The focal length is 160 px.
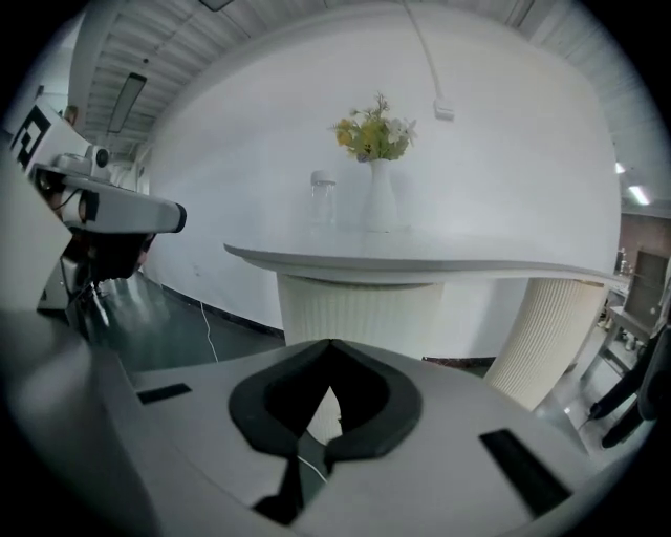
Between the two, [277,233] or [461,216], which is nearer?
[461,216]

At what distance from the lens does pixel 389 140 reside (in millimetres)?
321

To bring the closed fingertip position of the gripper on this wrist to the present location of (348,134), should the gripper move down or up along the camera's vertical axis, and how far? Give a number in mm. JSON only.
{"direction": "up", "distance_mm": 383}

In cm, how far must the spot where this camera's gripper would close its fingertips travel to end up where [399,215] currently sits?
67.8

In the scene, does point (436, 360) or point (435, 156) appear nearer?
point (435, 156)

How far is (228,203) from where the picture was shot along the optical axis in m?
0.894

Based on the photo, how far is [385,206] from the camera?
0.407 m

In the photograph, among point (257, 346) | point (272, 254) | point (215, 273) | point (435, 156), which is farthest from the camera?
point (215, 273)

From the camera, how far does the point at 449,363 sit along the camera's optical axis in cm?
73.3

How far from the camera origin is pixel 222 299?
1.124 meters

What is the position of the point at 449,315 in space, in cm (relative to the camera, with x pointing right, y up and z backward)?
(58.4, -25.8, -68.4)

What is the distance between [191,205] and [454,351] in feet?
7.050

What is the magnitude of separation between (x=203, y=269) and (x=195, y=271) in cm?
16.6

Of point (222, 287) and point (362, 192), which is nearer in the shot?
point (362, 192)

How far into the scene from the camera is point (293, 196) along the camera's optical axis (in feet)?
2.518

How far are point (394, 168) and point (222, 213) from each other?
1074mm

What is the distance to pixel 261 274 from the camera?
93.9 cm

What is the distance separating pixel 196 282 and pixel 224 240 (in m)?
0.661

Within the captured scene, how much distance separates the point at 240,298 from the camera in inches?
41.39

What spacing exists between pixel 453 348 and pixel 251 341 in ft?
4.213

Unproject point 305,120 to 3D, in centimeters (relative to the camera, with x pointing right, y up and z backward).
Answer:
(-14.9, 74.9, -64.7)

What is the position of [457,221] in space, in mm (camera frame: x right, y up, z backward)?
(546, 190, -587)

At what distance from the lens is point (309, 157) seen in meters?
0.696

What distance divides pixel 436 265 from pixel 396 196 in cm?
63.6

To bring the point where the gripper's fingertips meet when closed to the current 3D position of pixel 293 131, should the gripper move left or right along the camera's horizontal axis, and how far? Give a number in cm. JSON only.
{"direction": "left", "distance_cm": 21.2}

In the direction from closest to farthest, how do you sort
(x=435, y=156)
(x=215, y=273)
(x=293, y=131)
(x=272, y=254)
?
(x=272, y=254) < (x=435, y=156) < (x=293, y=131) < (x=215, y=273)

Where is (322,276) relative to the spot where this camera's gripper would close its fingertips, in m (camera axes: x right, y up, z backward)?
(-0.003, 0.043, -0.024)
